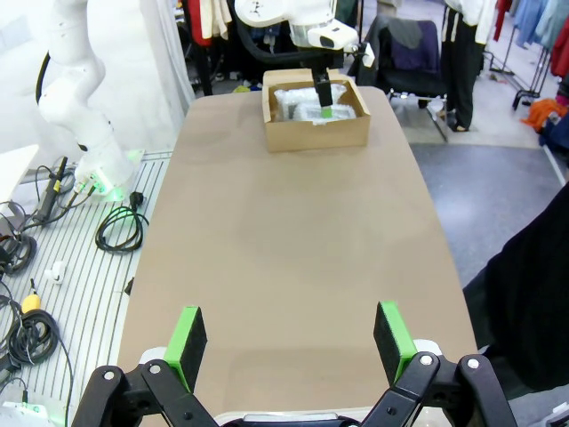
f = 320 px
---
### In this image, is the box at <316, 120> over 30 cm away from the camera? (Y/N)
Y

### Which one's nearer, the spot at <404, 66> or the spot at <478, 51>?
spot at <478, 51>

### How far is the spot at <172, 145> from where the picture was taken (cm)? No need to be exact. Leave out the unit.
213

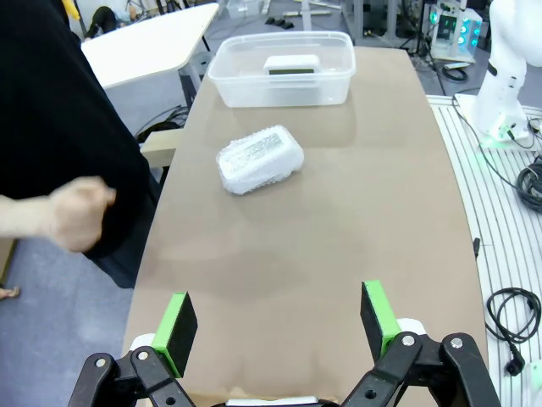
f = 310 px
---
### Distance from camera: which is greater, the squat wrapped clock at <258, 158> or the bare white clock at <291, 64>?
bare white clock

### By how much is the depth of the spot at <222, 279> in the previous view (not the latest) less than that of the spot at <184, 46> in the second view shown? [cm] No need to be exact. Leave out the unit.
43

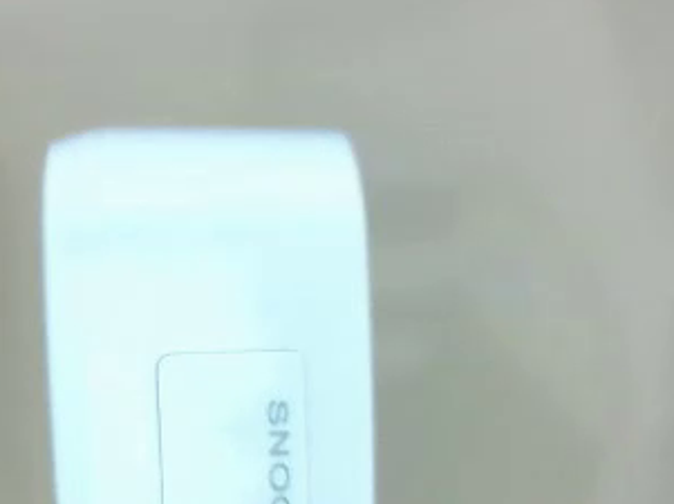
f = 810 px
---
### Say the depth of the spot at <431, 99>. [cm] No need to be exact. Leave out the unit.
28

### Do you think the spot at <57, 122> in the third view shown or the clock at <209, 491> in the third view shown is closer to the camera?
clock at <209, 491> in the third view shown

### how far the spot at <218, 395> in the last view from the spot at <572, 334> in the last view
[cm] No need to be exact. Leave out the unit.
20

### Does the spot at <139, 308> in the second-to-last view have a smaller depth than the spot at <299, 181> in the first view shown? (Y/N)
Y

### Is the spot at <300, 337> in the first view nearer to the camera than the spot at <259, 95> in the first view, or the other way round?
spot at <300, 337> in the first view

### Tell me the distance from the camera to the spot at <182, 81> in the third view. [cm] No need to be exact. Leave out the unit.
27

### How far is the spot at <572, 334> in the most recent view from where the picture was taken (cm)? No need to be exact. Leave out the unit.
27

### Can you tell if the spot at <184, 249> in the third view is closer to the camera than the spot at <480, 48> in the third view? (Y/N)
Y

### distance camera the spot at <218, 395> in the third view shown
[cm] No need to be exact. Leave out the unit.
10

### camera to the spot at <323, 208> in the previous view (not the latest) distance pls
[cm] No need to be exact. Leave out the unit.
54

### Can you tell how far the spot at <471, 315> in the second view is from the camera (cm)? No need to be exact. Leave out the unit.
40

